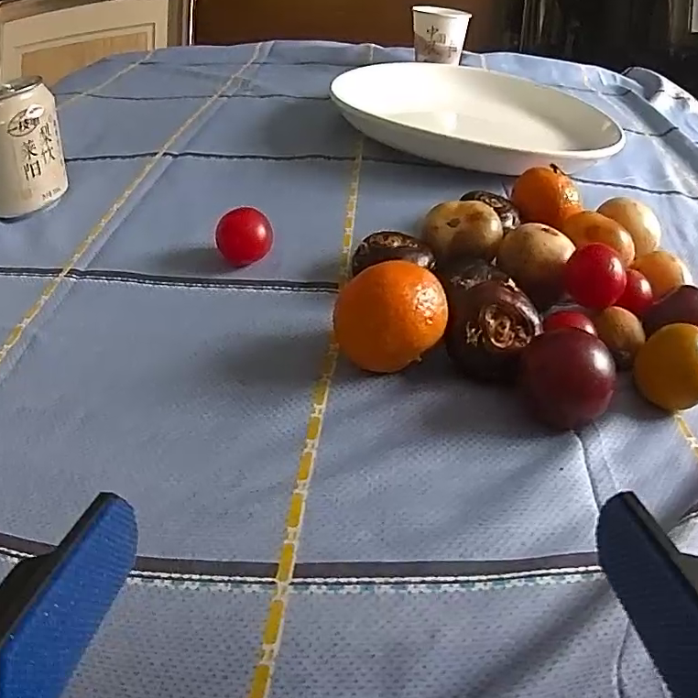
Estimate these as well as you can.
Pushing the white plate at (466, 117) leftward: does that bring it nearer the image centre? yes
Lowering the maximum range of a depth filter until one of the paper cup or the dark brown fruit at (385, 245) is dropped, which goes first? the paper cup
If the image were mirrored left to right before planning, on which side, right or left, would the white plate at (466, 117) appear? left
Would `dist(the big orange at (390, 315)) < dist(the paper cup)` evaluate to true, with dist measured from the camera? yes
